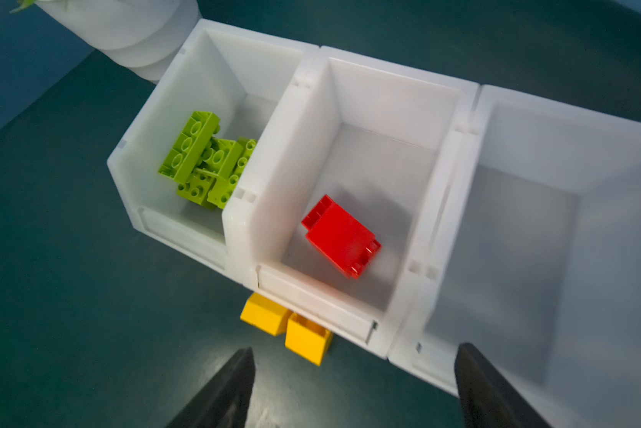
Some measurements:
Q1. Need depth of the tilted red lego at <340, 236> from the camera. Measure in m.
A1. About 0.204 m.

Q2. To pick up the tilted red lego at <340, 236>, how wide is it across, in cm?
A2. Just about 3.7 cm.

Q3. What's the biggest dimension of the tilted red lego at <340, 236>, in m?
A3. It's about 0.062 m long.

